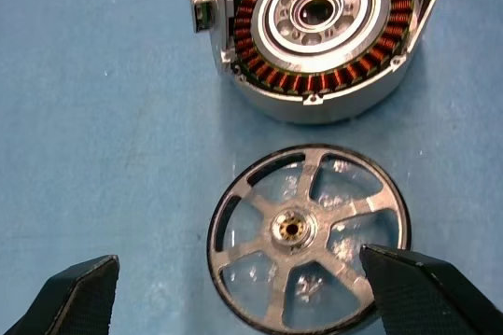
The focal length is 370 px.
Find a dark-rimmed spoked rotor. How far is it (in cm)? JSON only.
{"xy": [292, 237], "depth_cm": 14.5}
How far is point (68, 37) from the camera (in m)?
0.252
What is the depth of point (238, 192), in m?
0.167
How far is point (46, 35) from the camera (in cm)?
26.2
